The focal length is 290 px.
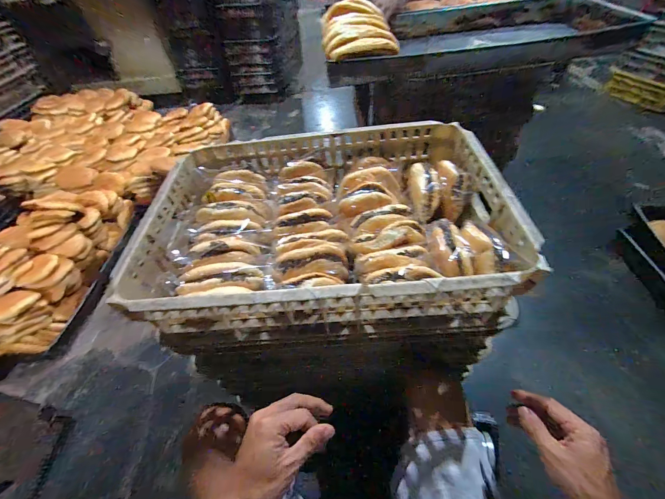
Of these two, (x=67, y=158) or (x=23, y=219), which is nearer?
(x=23, y=219)

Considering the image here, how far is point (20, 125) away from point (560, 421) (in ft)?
9.74

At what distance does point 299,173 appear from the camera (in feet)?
2.12

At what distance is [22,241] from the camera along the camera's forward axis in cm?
120.2

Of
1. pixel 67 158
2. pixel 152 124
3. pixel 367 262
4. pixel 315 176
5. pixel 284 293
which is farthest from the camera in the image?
pixel 152 124

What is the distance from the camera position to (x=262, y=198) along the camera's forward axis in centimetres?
65.6

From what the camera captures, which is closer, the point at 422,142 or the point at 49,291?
the point at 422,142

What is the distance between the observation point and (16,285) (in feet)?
3.46

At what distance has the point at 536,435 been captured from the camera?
14.53 inches

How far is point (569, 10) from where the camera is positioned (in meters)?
0.92

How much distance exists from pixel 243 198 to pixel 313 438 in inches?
19.01

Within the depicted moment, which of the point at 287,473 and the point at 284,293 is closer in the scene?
the point at 287,473

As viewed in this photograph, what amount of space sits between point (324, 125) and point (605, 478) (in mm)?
2539

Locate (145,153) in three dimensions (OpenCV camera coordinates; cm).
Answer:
(-107.0, -55.0, 166.7)

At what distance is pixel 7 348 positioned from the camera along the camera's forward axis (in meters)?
1.03

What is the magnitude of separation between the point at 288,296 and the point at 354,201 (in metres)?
0.27

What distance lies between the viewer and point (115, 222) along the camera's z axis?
1.43 m

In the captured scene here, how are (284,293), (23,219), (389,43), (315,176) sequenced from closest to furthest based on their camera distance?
1. (284,293)
2. (315,176)
3. (389,43)
4. (23,219)

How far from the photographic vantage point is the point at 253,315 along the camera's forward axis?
44.9cm

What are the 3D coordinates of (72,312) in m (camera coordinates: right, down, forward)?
(-1.055, 0.254, 1.183)

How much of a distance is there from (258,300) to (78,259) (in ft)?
4.10

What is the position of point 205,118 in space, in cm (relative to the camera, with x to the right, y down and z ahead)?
(-82.3, -84.9, 188.8)

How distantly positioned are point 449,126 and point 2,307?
153.6 cm
